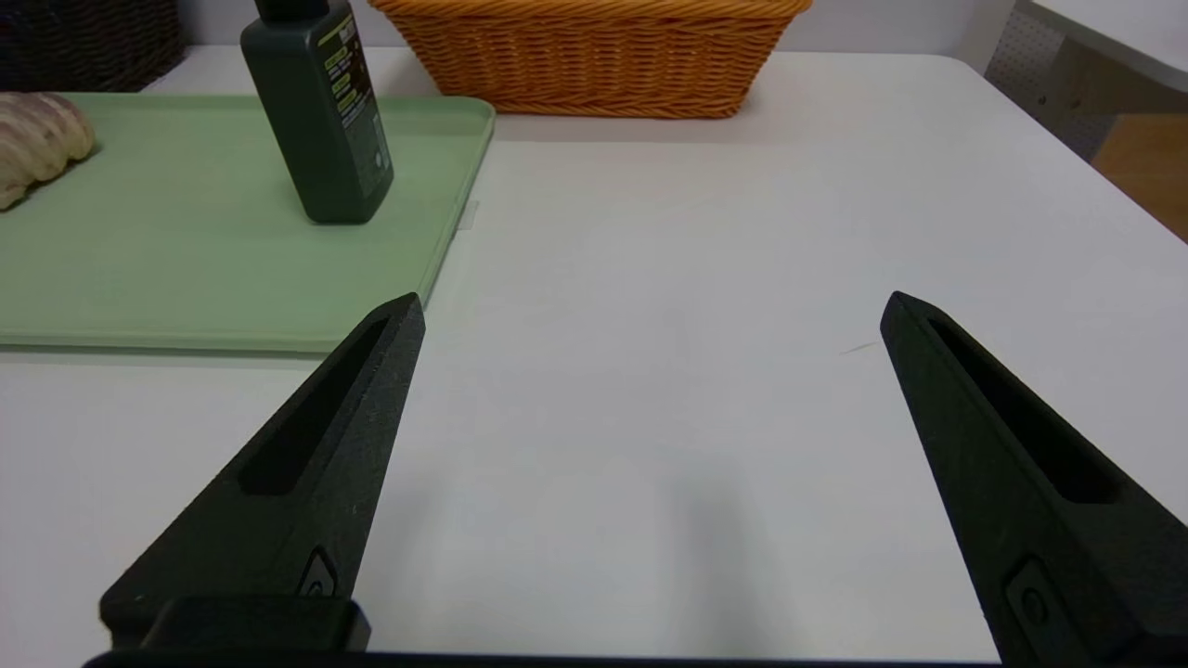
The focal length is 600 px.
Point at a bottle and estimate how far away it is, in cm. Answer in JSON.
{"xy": [303, 47], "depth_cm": 27.2}
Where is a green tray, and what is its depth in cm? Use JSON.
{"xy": [167, 253], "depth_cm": 32.1}
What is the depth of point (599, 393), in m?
0.251
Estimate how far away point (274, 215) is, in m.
0.349
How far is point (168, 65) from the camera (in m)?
0.535
